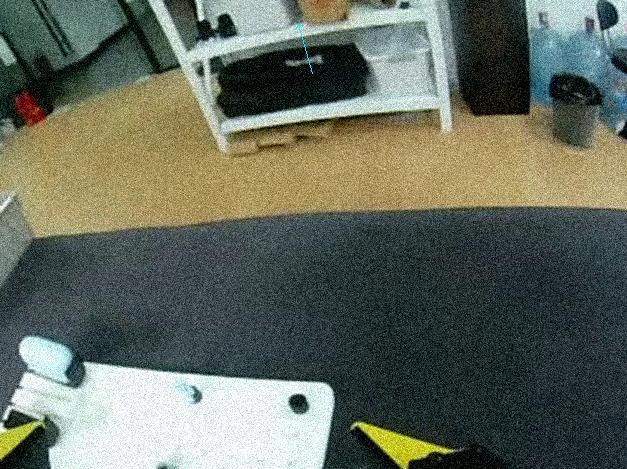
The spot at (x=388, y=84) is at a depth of 188 cm.
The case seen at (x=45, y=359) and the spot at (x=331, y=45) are 203 cm apart.
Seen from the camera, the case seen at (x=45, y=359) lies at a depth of 28 cm.
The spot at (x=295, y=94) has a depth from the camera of 193 cm.
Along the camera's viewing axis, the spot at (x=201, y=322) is 34 cm out.
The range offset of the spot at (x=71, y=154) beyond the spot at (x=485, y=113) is 81 cm.
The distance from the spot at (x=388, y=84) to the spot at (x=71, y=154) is 233 cm.
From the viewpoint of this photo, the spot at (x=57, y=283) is 42 cm away.
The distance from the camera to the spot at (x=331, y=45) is 196 cm.
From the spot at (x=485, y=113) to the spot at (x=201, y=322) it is 197 cm.
